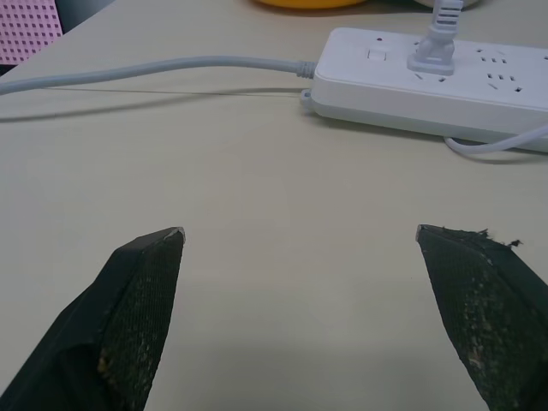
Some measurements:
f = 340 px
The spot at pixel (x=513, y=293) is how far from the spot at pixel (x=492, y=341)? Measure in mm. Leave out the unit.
12
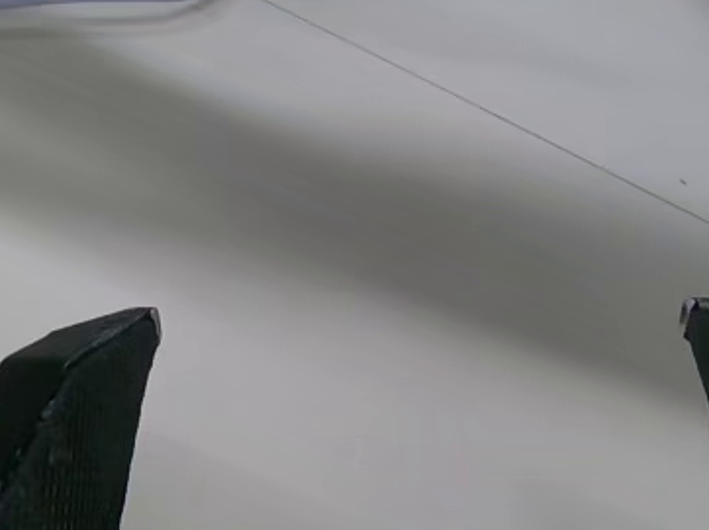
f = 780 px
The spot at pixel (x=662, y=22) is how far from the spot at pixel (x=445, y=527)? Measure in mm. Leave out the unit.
313
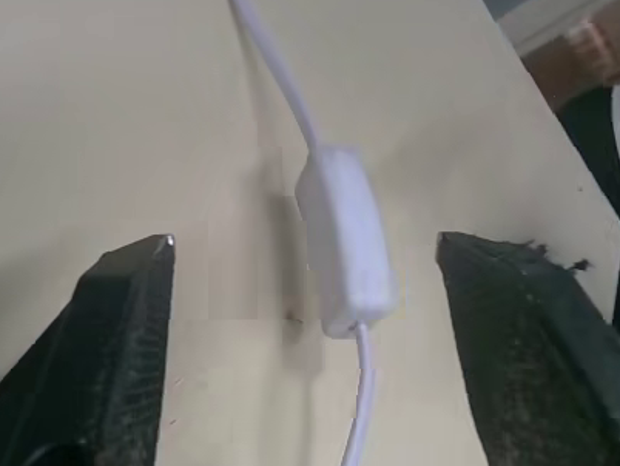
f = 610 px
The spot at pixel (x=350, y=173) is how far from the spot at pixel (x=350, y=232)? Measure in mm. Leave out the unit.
21
